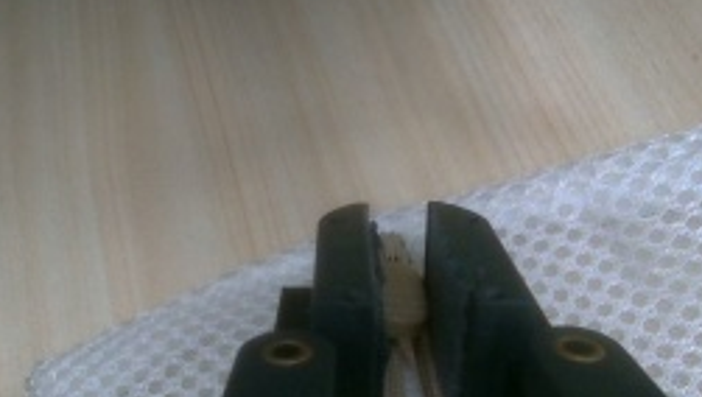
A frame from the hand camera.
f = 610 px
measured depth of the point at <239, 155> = 5.8 inches.
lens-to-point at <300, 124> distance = 5.8 inches.
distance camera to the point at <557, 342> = 2.7 inches.
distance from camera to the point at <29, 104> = 6.4 inches.
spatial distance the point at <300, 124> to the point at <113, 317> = 2.5 inches.
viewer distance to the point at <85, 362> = 4.9 inches.
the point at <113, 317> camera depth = 5.5 inches.
